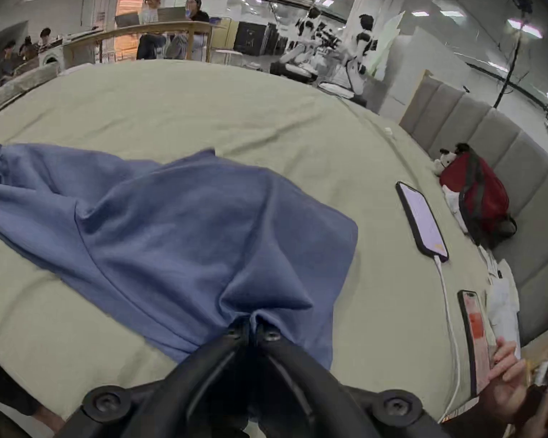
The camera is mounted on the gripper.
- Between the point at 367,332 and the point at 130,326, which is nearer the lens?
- the point at 130,326
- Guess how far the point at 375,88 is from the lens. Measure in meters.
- 2.63m
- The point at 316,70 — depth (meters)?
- 3.17m
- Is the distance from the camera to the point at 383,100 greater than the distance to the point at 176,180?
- yes
